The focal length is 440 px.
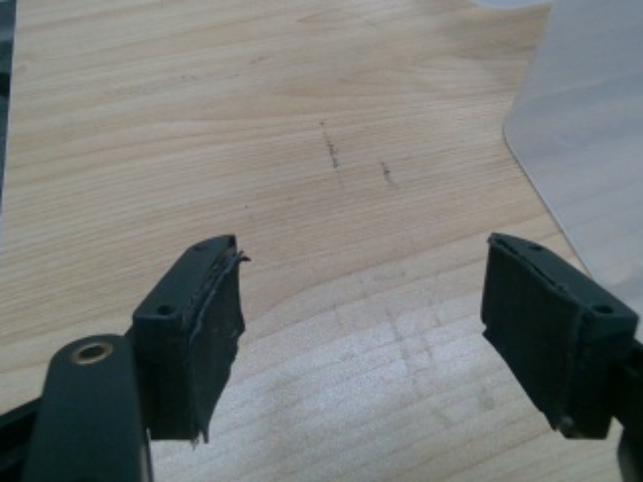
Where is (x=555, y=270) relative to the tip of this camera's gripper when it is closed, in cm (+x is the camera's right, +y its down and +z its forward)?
(3.5, -0.2, -3.1)

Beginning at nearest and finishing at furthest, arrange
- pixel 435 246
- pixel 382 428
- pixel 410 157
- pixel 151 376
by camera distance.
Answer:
pixel 151 376 < pixel 382 428 < pixel 435 246 < pixel 410 157

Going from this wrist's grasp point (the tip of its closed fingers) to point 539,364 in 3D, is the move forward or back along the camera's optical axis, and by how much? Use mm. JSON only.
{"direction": "back", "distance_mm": 32}

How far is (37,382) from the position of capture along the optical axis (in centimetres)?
15.6

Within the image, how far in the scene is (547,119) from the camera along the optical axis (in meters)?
0.174

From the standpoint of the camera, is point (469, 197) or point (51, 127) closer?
point (469, 197)

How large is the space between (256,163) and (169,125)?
2.03 inches

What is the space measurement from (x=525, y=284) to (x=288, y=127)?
0.500 ft

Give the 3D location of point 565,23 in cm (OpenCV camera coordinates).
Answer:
(8.5, -7.6, 15.2)

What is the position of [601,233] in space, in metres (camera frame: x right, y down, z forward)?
(0.103, -0.003, 0.161)

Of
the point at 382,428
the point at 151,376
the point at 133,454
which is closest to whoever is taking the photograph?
the point at 133,454

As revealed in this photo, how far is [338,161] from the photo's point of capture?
0.660 feet

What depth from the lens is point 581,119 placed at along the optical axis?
0.156 m

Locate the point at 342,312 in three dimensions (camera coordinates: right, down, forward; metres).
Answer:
(0.008, 0.027, 0.166)

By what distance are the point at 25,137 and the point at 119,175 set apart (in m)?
0.059

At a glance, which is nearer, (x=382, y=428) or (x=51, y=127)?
(x=382, y=428)

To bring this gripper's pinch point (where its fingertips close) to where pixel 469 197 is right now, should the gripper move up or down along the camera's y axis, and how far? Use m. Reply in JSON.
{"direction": "up", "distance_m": 0.026}

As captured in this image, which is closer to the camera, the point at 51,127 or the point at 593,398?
the point at 593,398

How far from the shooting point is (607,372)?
0.070 meters

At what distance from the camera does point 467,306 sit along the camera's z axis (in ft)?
0.542

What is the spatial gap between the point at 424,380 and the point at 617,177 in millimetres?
95

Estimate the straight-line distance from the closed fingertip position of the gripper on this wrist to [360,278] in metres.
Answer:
0.060

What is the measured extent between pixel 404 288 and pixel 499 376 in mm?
45

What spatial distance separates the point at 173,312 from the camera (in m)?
0.070

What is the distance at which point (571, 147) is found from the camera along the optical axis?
0.165 meters

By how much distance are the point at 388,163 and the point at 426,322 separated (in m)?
0.076

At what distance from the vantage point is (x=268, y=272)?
0.175 m
